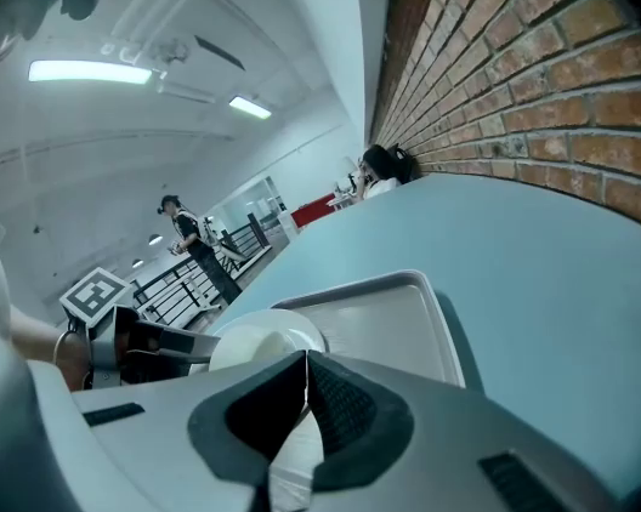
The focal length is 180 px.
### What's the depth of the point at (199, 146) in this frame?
Roughly 142.1 inches.

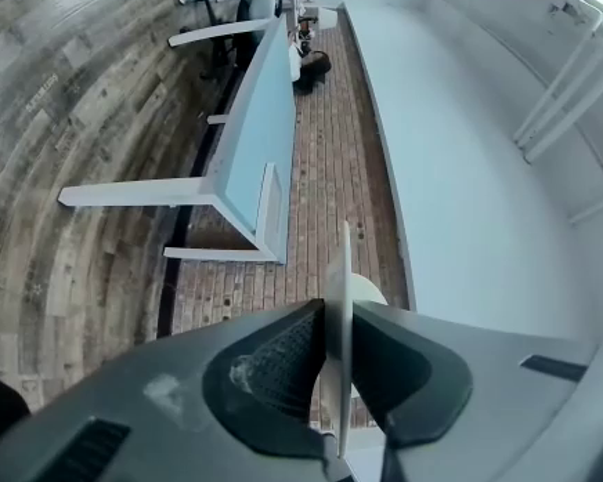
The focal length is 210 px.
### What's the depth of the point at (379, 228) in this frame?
Roughly 46.6 inches.

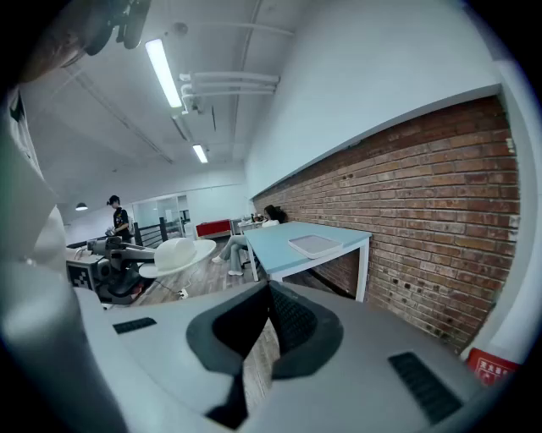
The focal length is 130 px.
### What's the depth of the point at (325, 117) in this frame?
Roughly 28.7 inches.

